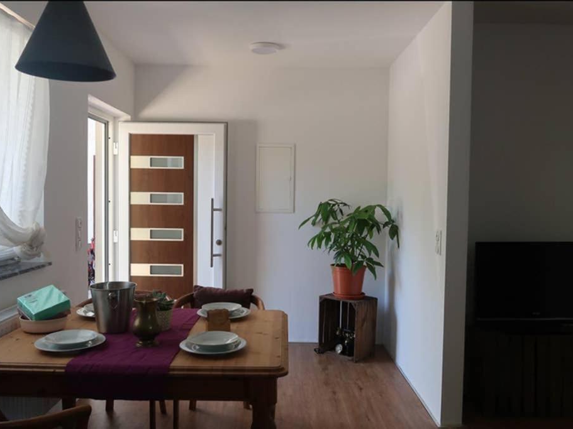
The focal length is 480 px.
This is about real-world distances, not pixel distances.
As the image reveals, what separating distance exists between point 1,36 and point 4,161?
0.59 metres

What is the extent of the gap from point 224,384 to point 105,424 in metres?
1.38

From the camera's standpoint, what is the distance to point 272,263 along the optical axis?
420cm

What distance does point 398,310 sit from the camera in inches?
147

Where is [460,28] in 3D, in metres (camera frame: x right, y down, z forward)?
(0.41, -0.44, 1.12)

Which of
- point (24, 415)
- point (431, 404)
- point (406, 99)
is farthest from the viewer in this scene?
point (406, 99)

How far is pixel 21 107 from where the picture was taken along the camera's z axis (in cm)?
235

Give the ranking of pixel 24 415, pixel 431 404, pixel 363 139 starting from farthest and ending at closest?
pixel 363 139, pixel 431 404, pixel 24 415

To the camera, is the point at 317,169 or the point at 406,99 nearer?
the point at 406,99

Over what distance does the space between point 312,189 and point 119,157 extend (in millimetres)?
1680

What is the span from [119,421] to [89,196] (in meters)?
1.78

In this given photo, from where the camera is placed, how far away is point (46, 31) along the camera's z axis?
117cm

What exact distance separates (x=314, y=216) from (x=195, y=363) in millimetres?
2451

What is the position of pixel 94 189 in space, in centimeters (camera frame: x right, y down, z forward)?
(-158, -21, 389)

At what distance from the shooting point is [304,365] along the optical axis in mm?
3649

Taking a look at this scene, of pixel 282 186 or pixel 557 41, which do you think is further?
pixel 282 186

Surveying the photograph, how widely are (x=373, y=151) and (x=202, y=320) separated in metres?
2.47

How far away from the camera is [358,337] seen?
12.3ft

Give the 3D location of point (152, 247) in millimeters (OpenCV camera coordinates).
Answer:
(-1161, 289, 4110)

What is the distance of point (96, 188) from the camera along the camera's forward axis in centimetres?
393

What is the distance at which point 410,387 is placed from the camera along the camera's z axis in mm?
3271

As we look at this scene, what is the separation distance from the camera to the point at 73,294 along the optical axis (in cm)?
288
